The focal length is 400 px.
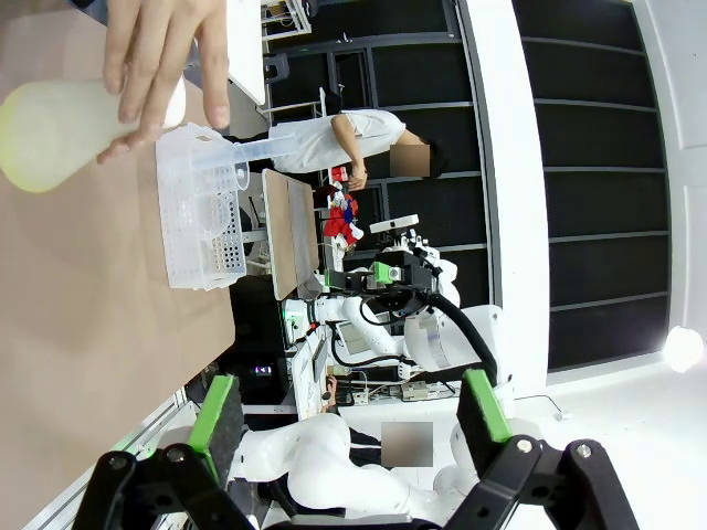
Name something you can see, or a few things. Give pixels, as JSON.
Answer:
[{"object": "flask", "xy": [50, 133]}]

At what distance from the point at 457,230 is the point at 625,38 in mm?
3732

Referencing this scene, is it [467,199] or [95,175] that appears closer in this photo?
[95,175]

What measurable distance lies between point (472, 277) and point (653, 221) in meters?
2.66

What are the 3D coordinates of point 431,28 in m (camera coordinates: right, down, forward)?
(1.083, -3.346, 4.706)

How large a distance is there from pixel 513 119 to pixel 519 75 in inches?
22.31

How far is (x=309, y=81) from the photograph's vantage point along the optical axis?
485.4 cm

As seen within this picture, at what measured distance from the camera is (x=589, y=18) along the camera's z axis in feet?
12.71

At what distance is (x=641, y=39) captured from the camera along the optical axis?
3.79 meters

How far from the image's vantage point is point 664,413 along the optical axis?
3.13m

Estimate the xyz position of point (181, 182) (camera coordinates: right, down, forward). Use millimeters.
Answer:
(-281, -147, 606)

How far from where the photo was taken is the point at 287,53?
189.00 inches

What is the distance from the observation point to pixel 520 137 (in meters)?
4.03

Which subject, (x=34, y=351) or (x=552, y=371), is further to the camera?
(x=552, y=371)

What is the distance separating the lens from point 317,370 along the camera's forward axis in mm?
2263

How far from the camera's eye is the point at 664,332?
14.302 ft

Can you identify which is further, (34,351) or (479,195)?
(479,195)

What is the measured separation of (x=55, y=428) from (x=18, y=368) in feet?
0.28
